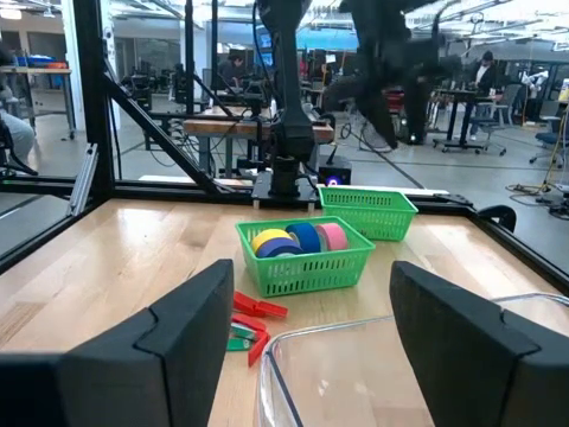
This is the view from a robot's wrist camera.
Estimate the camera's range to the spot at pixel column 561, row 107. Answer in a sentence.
From the lens, the spot at pixel column 561, row 107 is about 363.2 cm away.
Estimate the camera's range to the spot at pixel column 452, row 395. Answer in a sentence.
From the lens, the spot at pixel column 452, row 395 is about 7.6 cm away.
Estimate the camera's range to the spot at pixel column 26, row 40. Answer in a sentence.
From the lens, the spot at pixel column 26, row 40 is about 409.3 cm away.
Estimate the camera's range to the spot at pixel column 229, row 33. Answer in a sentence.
From the lens, the spot at pixel column 229, row 33 is about 318.6 cm away.
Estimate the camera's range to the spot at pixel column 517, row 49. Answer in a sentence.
From the lens, the spot at pixel column 517, row 49 is about 440.6 cm away.
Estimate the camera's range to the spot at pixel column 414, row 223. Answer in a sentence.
From the lens, the spot at pixel column 414, row 223 is about 71.1 cm away.
